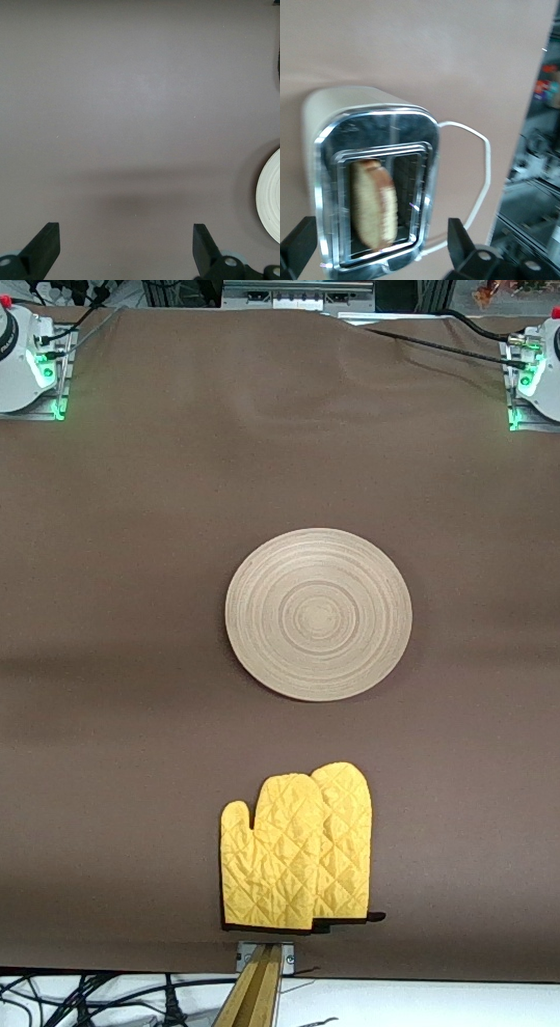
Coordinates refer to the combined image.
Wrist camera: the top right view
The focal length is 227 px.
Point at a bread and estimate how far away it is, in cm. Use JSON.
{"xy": [374, 204], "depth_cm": 23.4}
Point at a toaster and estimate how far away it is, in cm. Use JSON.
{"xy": [327, 111], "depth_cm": 23.9}
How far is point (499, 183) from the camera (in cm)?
66.6
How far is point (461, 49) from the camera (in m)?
0.46
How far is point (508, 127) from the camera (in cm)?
59.8
